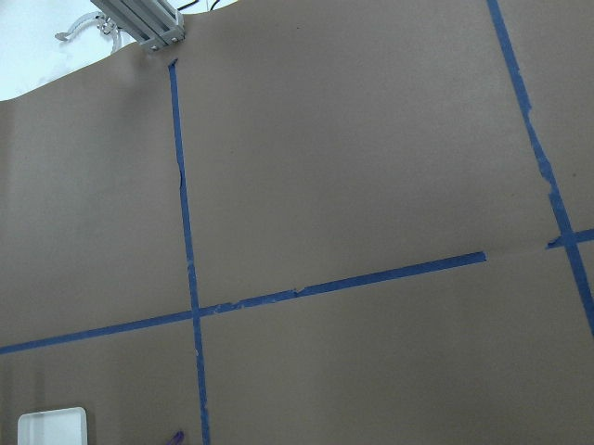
Input: From where this photo was taken, how far away is the spot at (468, 94), in inches? Round it.
Output: About 18 in
Input: From where this photo was taken, how far away is the spot at (574, 284), in inches? Round it.
Output: About 15 in
Input: From where this photo was taken, how far away is the spot at (241, 351), in inches? Round it.
Output: About 19 in
Input: From where this photo was taken, how far away is the spot at (270, 246), in inches? Round it.
Output: About 19 in
Input: From where this photo was taken, how far away is the spot at (415, 310), in inches? Round it.
Output: About 17 in
Input: From where this photo was taken, how far away is the spot at (125, 301), in inches? Round it.
Output: About 21 in
Input: The spot at (433, 413) is how far from the camera, in inches? Round it.
Output: About 16 in
